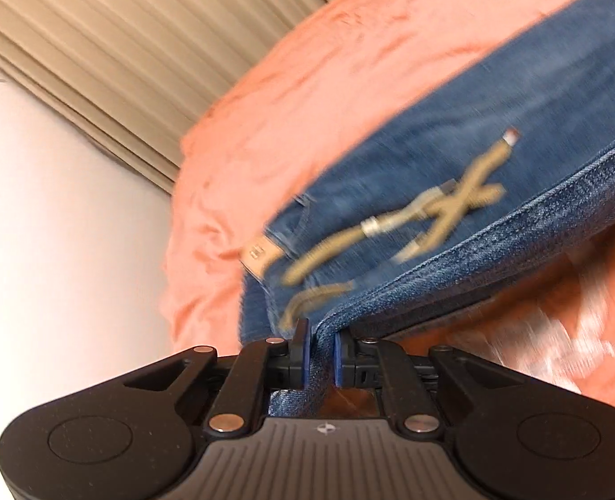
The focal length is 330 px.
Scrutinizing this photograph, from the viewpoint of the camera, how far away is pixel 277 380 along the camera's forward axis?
9.7 cm

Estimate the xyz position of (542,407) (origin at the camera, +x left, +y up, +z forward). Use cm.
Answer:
(-5.2, -3.6, 5.4)

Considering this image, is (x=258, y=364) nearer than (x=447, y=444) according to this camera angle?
No

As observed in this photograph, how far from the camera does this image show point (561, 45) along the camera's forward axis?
264mm

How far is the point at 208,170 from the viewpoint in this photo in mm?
725

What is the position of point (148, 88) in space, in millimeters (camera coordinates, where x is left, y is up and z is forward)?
(842, 830, 1435)

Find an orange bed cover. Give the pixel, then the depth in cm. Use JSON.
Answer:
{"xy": [324, 82], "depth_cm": 60.4}

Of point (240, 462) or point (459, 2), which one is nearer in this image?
point (240, 462)

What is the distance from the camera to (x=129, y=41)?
1230mm

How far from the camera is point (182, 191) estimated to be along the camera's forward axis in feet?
2.691

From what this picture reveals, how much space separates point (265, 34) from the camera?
1435 millimetres

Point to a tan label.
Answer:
(260,254)

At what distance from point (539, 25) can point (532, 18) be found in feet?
0.197

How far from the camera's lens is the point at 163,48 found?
1318 mm

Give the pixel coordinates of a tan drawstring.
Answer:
(413, 212)

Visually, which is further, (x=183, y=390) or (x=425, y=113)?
(x=425, y=113)

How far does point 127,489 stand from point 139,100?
73.00 inches

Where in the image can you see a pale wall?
(34,216)

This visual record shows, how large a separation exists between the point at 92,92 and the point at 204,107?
658mm

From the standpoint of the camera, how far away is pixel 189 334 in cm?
40.2

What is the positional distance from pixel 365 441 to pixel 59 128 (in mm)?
1886
